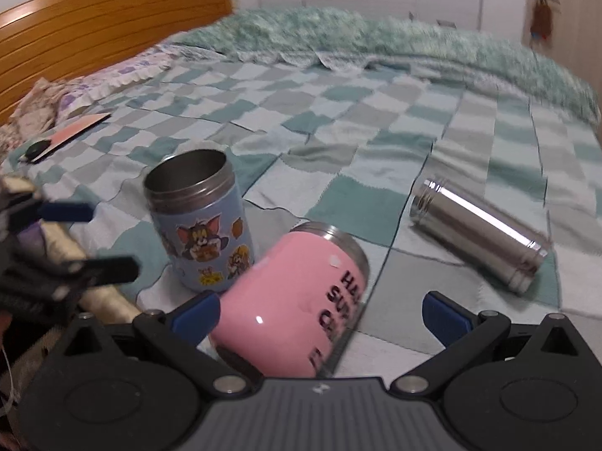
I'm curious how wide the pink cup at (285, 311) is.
77 millimeters
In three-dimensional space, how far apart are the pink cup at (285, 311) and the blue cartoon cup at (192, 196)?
108 millimeters
